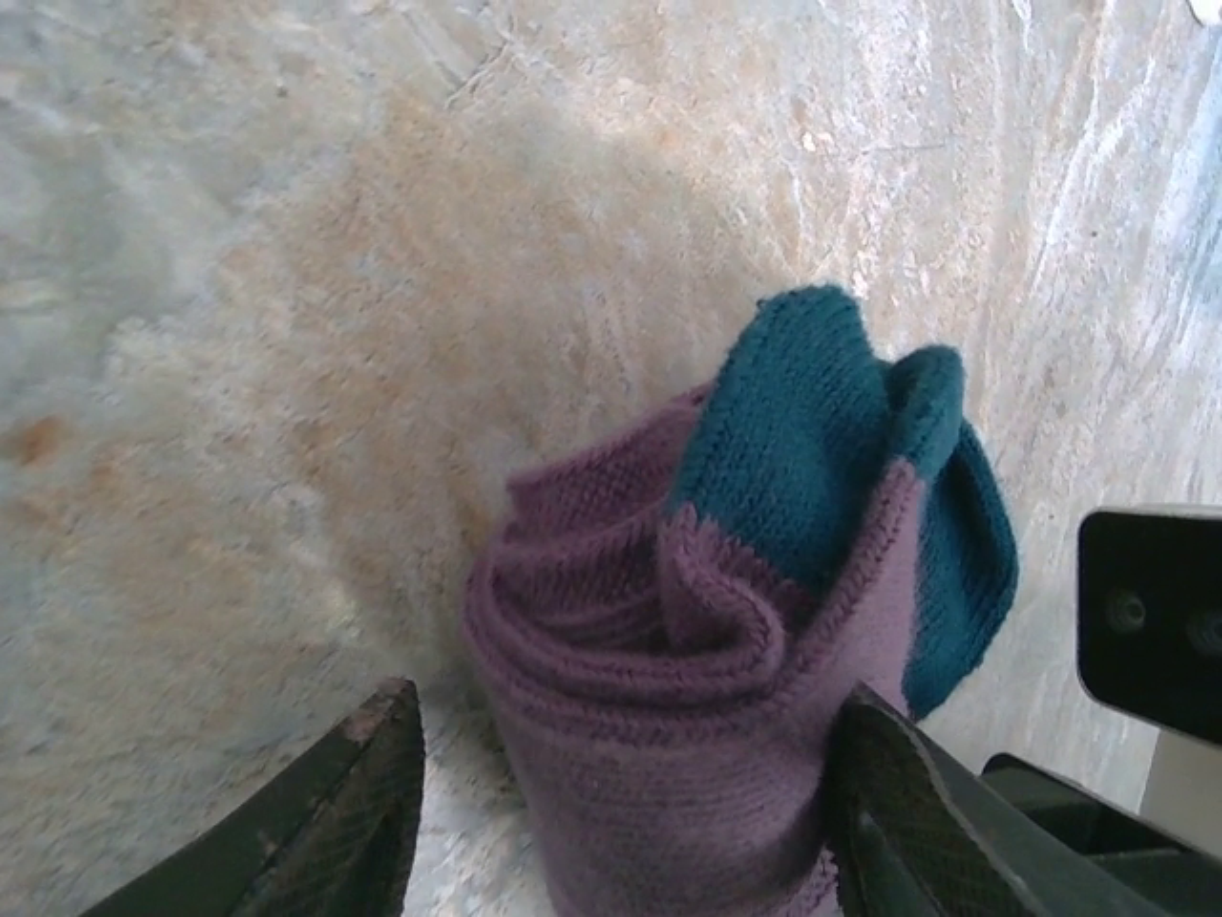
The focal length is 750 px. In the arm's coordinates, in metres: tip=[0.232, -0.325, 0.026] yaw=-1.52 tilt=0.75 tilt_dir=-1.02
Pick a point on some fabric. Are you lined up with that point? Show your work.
Fabric: at (791, 539)
Where the gripper would land, going straight down: (619, 719)
Error right in the image ~ 0.010 m
Error up in the image ~ 0.026 m
Image right, in the arm's axes = (cos(yaw), sin(yaw)) = (cos(-1.52), sin(-1.52)) = (0.051, -0.999)
Image up, in the arm's axes = (-sin(yaw), cos(yaw)) = (0.999, 0.051)
Move = error right * image right + error up * image up = 0.010 * (0.051, -0.999) + 0.026 * (0.999, 0.051) = (0.026, -0.009) m
Goal = tip + move = (0.232, -0.325) + (0.026, -0.009) = (0.258, -0.334) m
Length of the move = sqrt(0.026**2 + (-0.009)**2) = 0.028 m
Lined up (within 0.02 m)? 0.028 >= 0.02, so no
